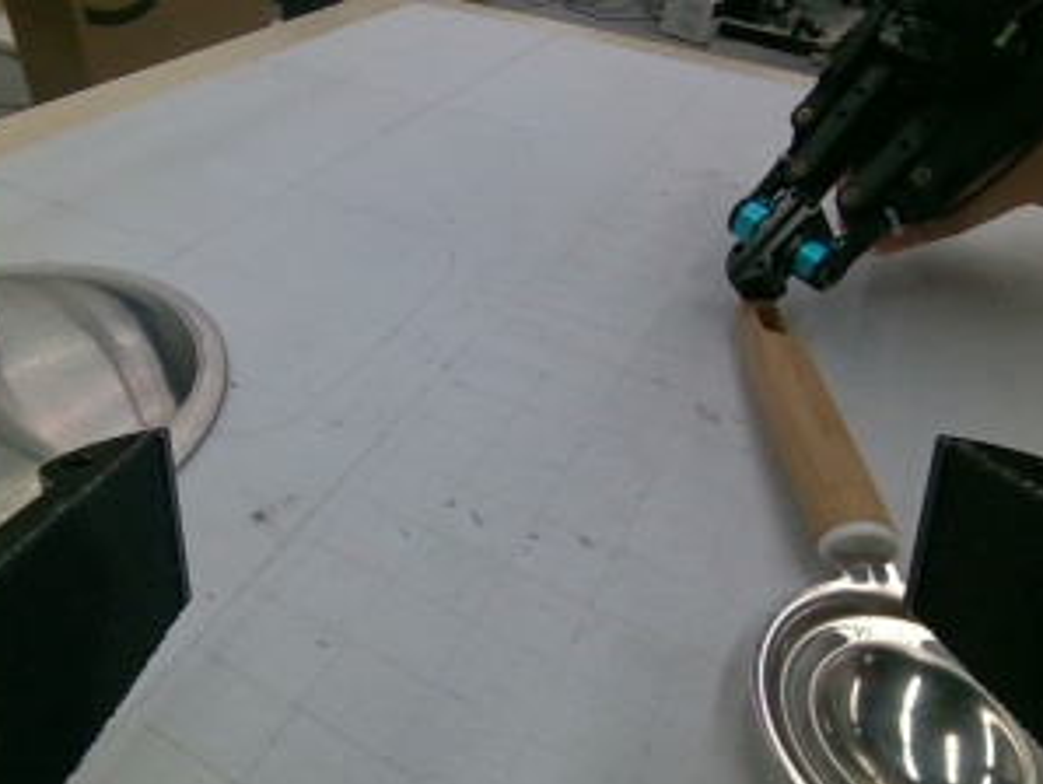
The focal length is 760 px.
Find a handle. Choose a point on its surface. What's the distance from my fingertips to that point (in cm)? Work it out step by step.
Where the fingertips would meet: at (534, 470), depth ~ 11.4 cm
Handle: at (841, 509), depth ~ 19.7 cm
Ahead = object depth - fingertip depth = 19.7 - 11.4 = 8.3 cm
Right of the fingertips ~ 8.7 cm
Down from the fingertips ~ 1.6 cm
Distance = sqrt(ahead**2 + right**2 + down**2) = sqrt(8.3**2 + 8.7**2 + 1.6**2) = 12.1 cm
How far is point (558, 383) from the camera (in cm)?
25.8
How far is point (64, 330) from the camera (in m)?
0.246
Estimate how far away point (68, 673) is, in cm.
7.0
